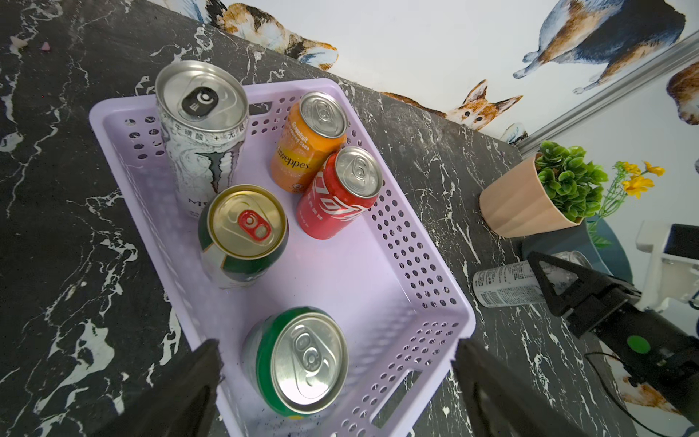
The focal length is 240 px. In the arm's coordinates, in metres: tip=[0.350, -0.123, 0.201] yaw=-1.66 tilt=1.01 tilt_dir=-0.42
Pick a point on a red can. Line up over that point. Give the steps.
Red can: at (340, 195)
Going straight down, the gripper lands at: (284, 348)
Offset right in the picture ≈ 0.043 m
Offset up in the picture ≈ 0.121 m
Picture right, in the arm's axes = (cos(yaw), sin(yaw)) = (cos(-1.66), sin(-1.66)) = (-0.089, -0.996)
Picture up, in the arm's axes = (-sin(yaw), cos(yaw)) = (0.996, -0.089)
Move = offset right × picture right + offset up × picture up = 0.043 × (-0.089, -0.996) + 0.121 × (0.996, -0.089) = (0.117, -0.054) m
Goal = tip + move = (0.350, -0.123) + (0.117, -0.054) = (0.467, -0.177) m
Length of the move = √(0.117² + (-0.054)²) = 0.129 m
Lined up before moving (within 0.02 m)? 0.129 ≥ 0.02, so no
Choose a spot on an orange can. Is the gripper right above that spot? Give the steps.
Orange can: at (314, 134)
Going straight down, the gripper lands at: (284, 348)
Offset right in the picture ≈ 0.011 m
Offset up in the picture ≈ 0.174 m
Picture right, in the arm's axes = (cos(yaw), sin(yaw)) = (cos(-1.66), sin(-1.66)) = (-0.089, -0.996)
Picture up, in the arm's axes = (-sin(yaw), cos(yaw)) = (0.996, -0.089)
Move = offset right × picture right + offset up × picture up = 0.011 × (-0.089, -0.996) + 0.174 × (0.996, -0.089) = (0.172, -0.026) m
Goal = tip + move = (0.350, -0.123) + (0.172, -0.026) = (0.522, -0.149) m
Length of the move = √(0.172² + (-0.026)²) = 0.174 m
Lined up (within 0.02 m)? 0.174 ≥ 0.02, so no
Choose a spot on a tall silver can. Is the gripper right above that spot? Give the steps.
Tall silver can: at (202, 99)
Going straight down, the gripper lands at: (284, 348)
Offset right in the picture ≈ -0.079 m
Offset up in the picture ≈ 0.139 m
Picture right, in the arm's axes = (cos(yaw), sin(yaw)) = (cos(-1.66), sin(-1.66)) = (-0.089, -0.996)
Picture up, in the arm's axes = (-sin(yaw), cos(yaw)) = (0.996, -0.089)
Move = offset right × picture right + offset up × picture up = -0.079 × (-0.089, -0.996) + 0.139 × (0.996, -0.089) = (0.145, 0.066) m
Goal = tip + move = (0.350, -0.123) + (0.145, 0.066) = (0.495, -0.057) m
Length of the move = √(0.145² + 0.066²) = 0.159 m
Lined up (within 0.02 m)? 0.159 ≥ 0.02, so no
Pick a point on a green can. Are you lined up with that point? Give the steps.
Green can: at (244, 223)
Going straight down, the gripper lands at: (284, 348)
Offset right in the picture ≈ -0.038 m
Offset up in the picture ≈ 0.075 m
Picture right, in the arm's axes = (cos(yaw), sin(yaw)) = (cos(-1.66), sin(-1.66)) = (-0.089, -0.996)
Picture up, in the arm's axes = (-sin(yaw), cos(yaw)) = (0.996, -0.089)
Move = offset right × picture right + offset up × picture up = -0.038 × (-0.089, -0.996) + 0.075 × (0.996, -0.089) = (0.078, 0.031) m
Goal = tip + move = (0.350, -0.123) + (0.078, 0.031) = (0.428, -0.092) m
Length of the move = √(0.078² + 0.031²) = 0.084 m
Lined up (within 0.02 m)? 0.084 ≥ 0.02, so no
